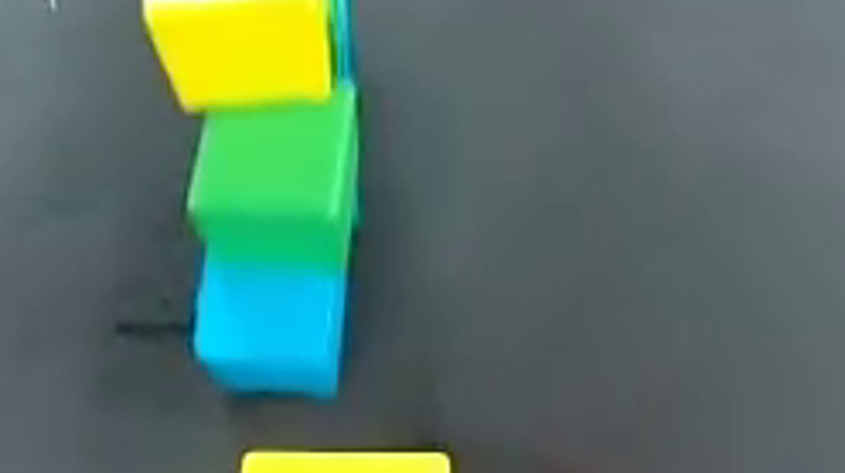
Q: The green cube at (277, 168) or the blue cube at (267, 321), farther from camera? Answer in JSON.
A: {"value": "blue cube"}
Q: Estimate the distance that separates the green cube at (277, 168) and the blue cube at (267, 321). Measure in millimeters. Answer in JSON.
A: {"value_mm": 37}
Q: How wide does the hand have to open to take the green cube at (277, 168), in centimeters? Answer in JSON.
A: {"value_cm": 3}
